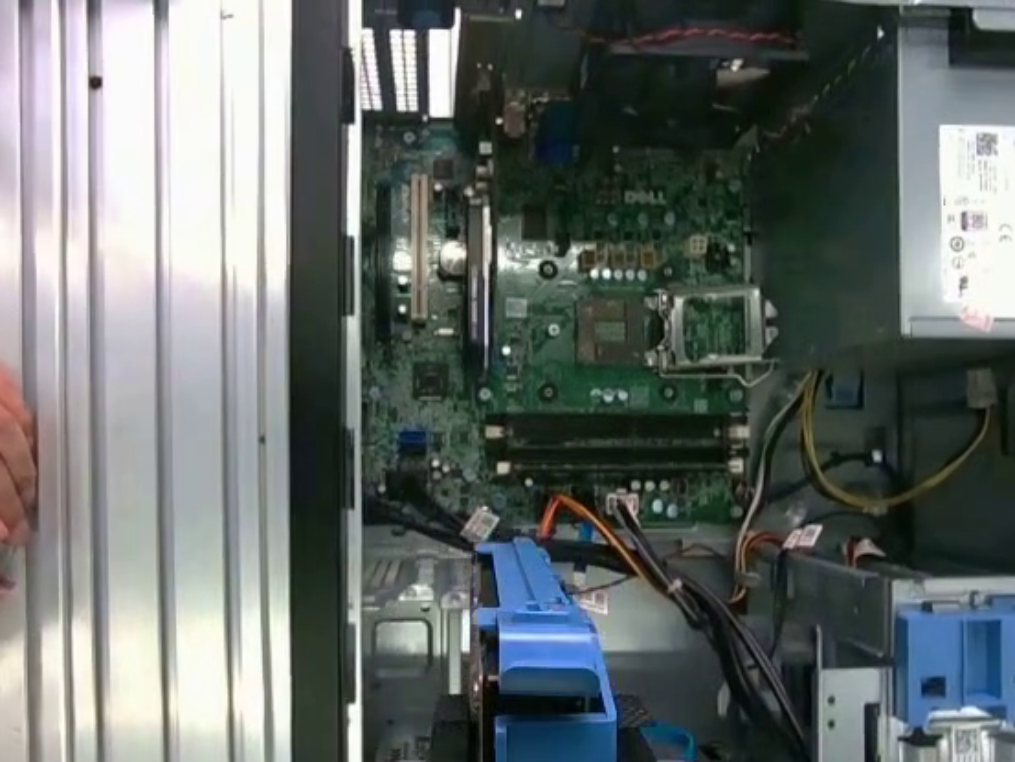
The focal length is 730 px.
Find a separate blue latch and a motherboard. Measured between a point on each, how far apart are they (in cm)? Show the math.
Separate blue latch: pixel (999, 660), depth ≈ 30.3 cm
Motherboard: pixel (571, 325), depth ≈ 44.7 cm
Offset across the image ≈ 23.2 cm
Depth offset = 44.7 − 30.3 = 14.4 cm
Total distance = √(offset across the image² + depth offset²) = √(23.2² + 14.4²) = 27.3 cm
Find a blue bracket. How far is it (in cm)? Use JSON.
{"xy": [555, 751], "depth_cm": 12.6}
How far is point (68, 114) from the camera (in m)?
0.445
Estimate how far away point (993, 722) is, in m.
0.313
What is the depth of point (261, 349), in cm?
45.1
